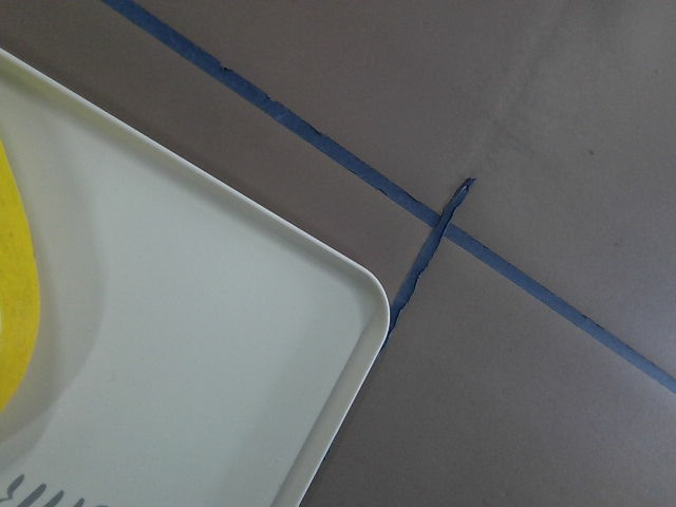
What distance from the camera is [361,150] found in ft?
1.003

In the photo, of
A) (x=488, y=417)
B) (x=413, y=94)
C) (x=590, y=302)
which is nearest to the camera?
(x=413, y=94)

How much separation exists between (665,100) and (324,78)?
0.915ft

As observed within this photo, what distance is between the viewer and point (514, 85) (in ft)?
1.111

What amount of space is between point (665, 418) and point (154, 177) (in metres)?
0.422

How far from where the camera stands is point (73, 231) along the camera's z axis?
256 mm

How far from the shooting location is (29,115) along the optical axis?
249 mm

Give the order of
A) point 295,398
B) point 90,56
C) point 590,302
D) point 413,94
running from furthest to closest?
1. point 590,302
2. point 413,94
3. point 295,398
4. point 90,56

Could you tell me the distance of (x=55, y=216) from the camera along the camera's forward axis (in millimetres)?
254

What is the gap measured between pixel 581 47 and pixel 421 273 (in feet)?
0.678

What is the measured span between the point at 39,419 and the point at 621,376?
0.392 m

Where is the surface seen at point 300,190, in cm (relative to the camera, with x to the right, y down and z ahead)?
(-2.3, -3.9, 29.4)

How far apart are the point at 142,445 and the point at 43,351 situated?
72 millimetres

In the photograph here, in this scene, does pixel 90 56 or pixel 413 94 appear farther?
pixel 413 94

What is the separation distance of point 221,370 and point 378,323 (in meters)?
0.098

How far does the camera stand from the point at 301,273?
29.4cm

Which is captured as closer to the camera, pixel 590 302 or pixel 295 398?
pixel 295 398

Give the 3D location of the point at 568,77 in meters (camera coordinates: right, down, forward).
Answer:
(0.166, -0.129, 0.353)

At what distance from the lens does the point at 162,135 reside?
10.61 inches

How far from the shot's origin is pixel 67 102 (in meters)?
0.251

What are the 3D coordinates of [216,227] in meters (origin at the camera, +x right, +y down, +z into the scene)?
(-0.069, -0.016, 0.278)

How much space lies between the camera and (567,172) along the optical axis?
1.164ft
